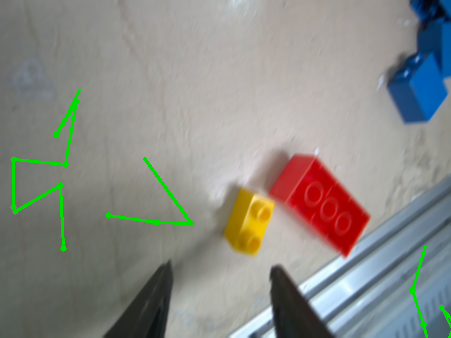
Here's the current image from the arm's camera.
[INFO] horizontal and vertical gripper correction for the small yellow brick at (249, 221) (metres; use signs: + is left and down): (-0.014, -0.012)
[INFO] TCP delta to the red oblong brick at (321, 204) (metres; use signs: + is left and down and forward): (-0.059, -0.013, 0.036)
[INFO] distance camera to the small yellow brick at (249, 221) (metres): 0.112
